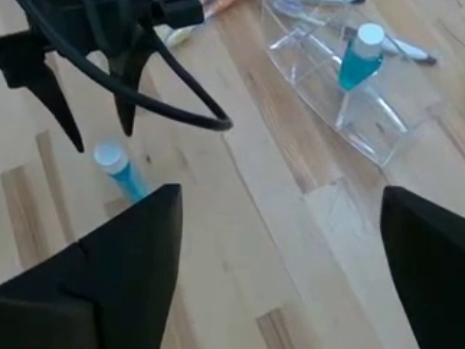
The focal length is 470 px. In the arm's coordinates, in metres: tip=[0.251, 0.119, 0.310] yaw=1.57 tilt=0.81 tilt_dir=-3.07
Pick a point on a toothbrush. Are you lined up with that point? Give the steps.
Toothbrush: pixel (287, 6)
Going straight down, the gripper lands at: (278, 312)
Offset right in the picture: about 0.020 m
Offset up in the picture: about 0.320 m
Picture right, in the arm's axes = (cos(yaw), sin(yaw)) = (cos(1.57), sin(1.57)) = (0.001, 1.000)
Picture up, in the arm's axes = (-sin(yaw), cos(yaw)) = (-1.000, 0.001)
Move = offset right * picture right + offset up * picture up = 0.020 * (0.001, 1.000) + 0.320 * (-1.000, 0.001) = (-0.320, 0.020) m
Goal = tip + move = (0.251, 0.119) + (-0.320, 0.020) = (-0.069, 0.139) m
Length of the move = sqrt((-0.320)^2 + 0.020^2) = 0.321 m
Lined up (within 0.02 m)? 0.321 >= 0.02, so no
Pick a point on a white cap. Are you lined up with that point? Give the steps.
White cap: pixel (111, 159)
Going straight down, the gripper lands at: (278, 312)
Offset right in the picture: about -0.130 m
Offset up in the picture: about 0.107 m
Picture right, in the arm's axes = (cos(yaw), sin(yaw)) = (cos(1.57), sin(1.57)) = (0.001, 1.000)
Picture up, in the arm's axes = (-sin(yaw), cos(yaw)) = (-1.000, 0.001)
Move = offset right * picture right + offset up * picture up = -0.130 * (0.001, 1.000) + 0.107 * (-1.000, 0.001) = (-0.107, -0.130) m
Goal = tip + move = (0.251, 0.119) + (-0.107, -0.130) = (0.144, -0.011) m
Length of the move = sqrt((-0.107)^2 + (-0.130)^2) = 0.168 m
Lined up (within 0.02 m)? 0.168 >= 0.02, so no
